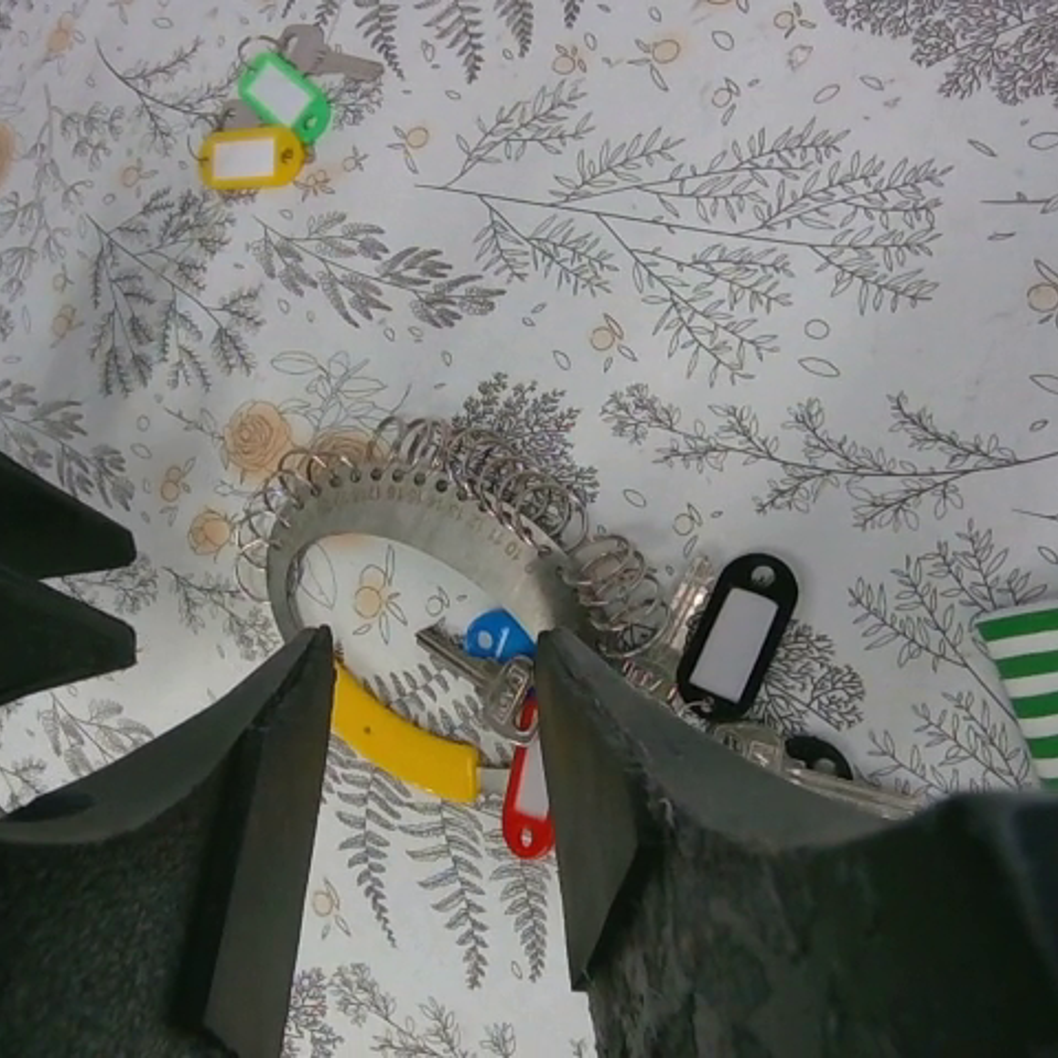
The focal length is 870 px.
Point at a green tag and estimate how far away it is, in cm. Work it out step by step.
Pixel: (278, 93)
Endpoints: (266, 121), (306, 74)
Apparent span = sqrt((306 - 266)^2 + (121 - 74)^2) = 62 px
True span ≈ 2.3 cm
Depth = focal length * true span / apparent span = 870 * 2.3 / 62 = 32.3 cm
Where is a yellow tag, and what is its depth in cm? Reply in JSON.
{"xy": [247, 157], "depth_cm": 33.2}
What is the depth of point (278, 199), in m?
0.329
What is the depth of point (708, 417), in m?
0.255
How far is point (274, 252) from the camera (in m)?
0.327
